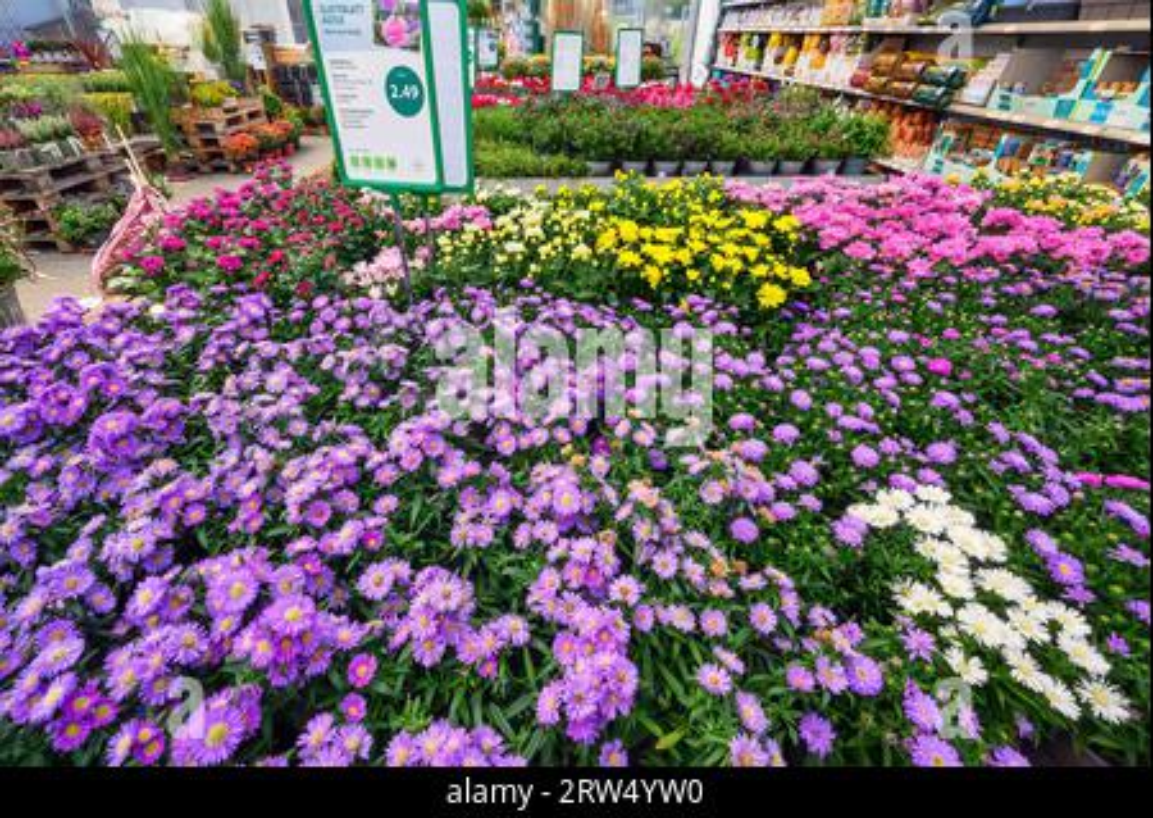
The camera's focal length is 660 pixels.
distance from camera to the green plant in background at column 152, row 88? 3.77 metres
